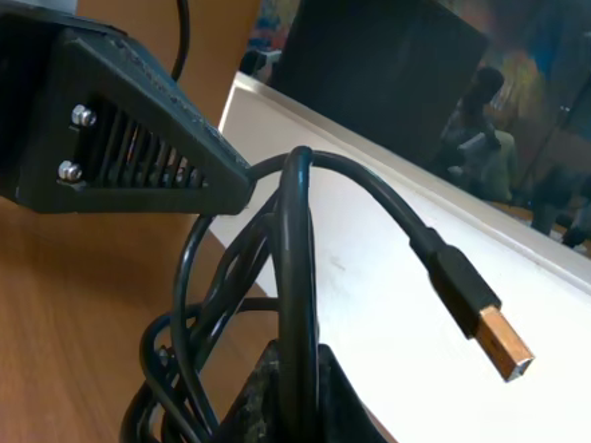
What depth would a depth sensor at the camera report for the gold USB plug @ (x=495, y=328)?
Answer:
98 mm
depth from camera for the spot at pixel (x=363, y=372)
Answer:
757 mm
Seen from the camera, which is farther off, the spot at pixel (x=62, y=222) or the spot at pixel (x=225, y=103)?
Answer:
the spot at pixel (x=225, y=103)
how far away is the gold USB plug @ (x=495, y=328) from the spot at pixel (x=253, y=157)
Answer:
950 mm
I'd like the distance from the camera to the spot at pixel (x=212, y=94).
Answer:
1065 mm
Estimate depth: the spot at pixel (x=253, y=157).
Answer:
1021 mm
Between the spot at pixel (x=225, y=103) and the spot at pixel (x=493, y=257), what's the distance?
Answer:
763 mm
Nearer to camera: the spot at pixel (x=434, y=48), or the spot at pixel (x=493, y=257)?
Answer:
the spot at pixel (x=493, y=257)
